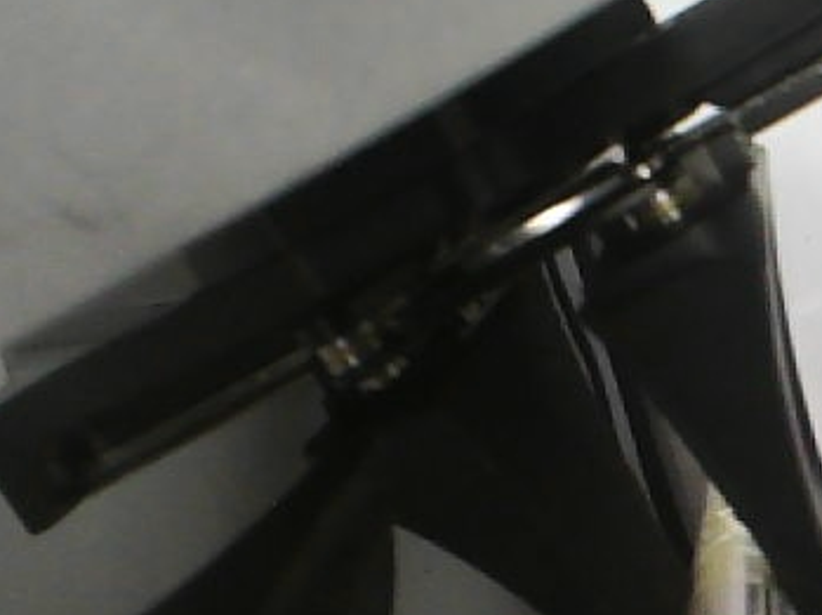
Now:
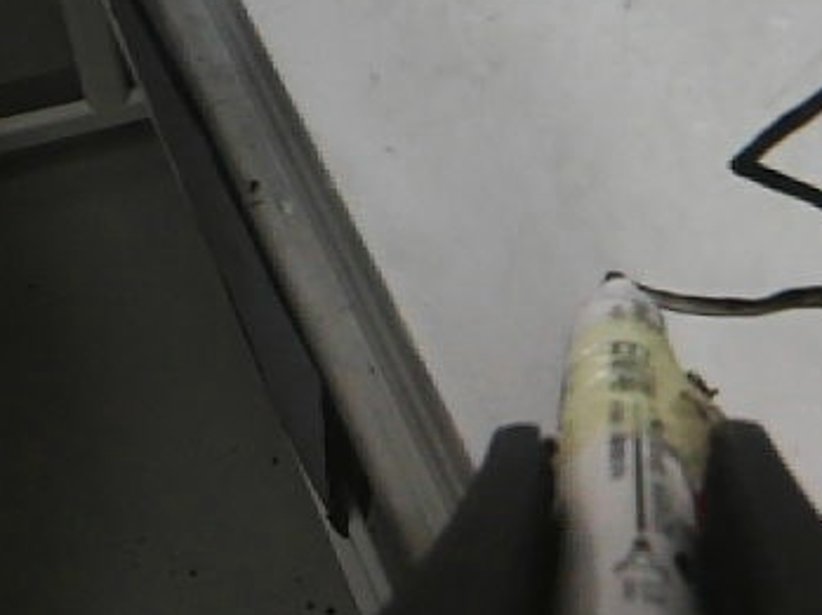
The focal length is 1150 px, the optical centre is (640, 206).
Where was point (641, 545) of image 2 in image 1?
moved
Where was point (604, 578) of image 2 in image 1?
moved
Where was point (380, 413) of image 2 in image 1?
out of view
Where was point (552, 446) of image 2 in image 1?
on the gripper
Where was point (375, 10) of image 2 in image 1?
out of view
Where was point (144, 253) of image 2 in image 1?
hidden
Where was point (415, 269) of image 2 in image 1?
out of view
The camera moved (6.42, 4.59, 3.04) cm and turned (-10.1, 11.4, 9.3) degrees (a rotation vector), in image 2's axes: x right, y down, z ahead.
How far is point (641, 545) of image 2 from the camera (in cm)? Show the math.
Same point in image 1: it moved, so can't triangulate
Depth by eye ≈ 9.8 cm
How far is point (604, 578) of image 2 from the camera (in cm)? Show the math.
Same point in image 1: it moved, so can't triangulate
Depth by eye ≈ 9.4 cm
